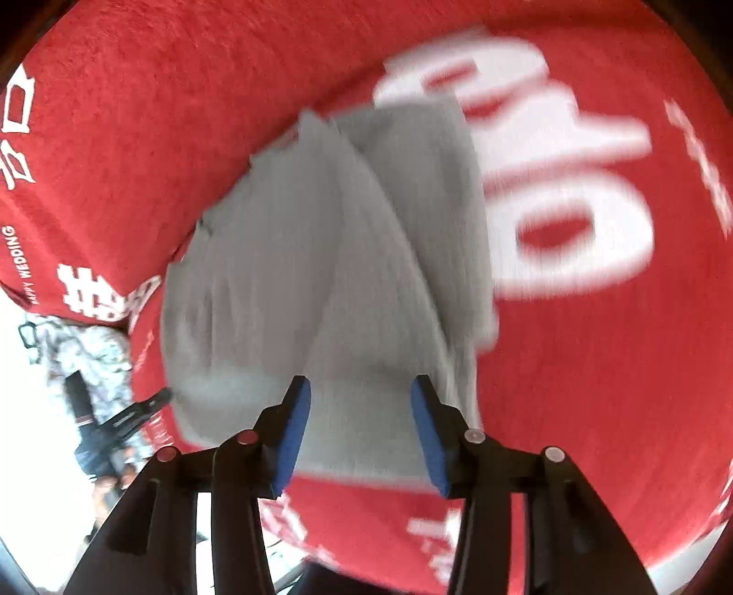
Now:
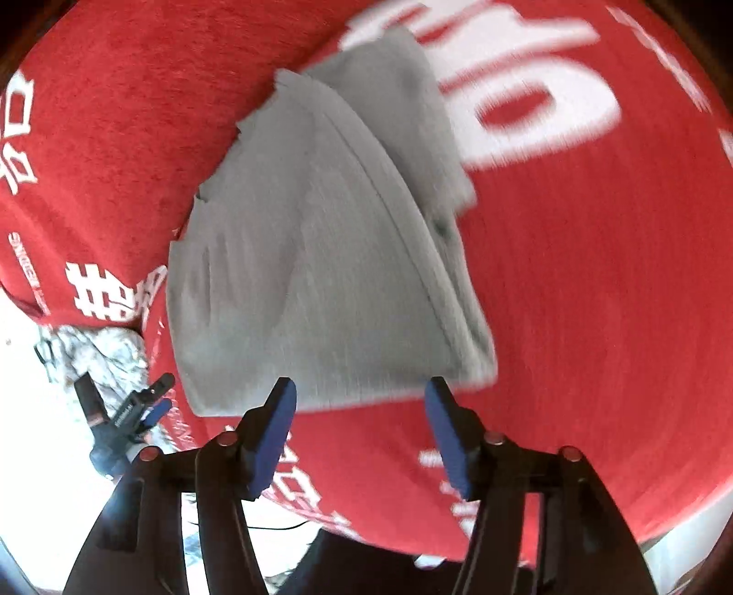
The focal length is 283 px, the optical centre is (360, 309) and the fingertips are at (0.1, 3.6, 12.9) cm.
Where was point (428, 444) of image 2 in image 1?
[417, 514]
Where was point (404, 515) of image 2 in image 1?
[386, 560]
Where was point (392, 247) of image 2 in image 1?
[408, 363]
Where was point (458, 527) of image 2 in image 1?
[434, 577]
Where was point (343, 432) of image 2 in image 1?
[338, 495]
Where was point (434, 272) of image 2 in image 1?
[443, 380]
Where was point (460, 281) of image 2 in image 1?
[467, 404]
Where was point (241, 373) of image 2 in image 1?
[239, 417]
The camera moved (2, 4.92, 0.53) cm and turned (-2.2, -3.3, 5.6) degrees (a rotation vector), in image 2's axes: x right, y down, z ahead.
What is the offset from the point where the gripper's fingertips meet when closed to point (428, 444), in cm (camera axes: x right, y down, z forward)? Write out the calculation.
In image 1: (417, 514)
Lens distortion: too large to triangulate
Depth: about 14.6 cm
Right of the camera: about 3.9 cm
Down from the camera: about 7.8 cm
From the fingertips = (right, down, depth) - fingertips = (3.9, 7.8, 14.6) - (0.1, 3.6, 12.9) = (3.8, 4.2, 1.7) cm
Is that point where the fingertips would close? no
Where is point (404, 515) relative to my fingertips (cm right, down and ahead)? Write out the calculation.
In image 1: (386, 560)
Lens distortion: too large to triangulate
Depth: about 16.9 cm
Right of the camera: about 3.3 cm
Down from the camera: about 15.4 cm
From the fingertips = (right, down, depth) - fingertips = (3.3, 15.4, 16.9) - (0.1, 3.6, 12.9) = (3.2, 11.8, 4.0) cm
Is that point where the fingertips would close? no
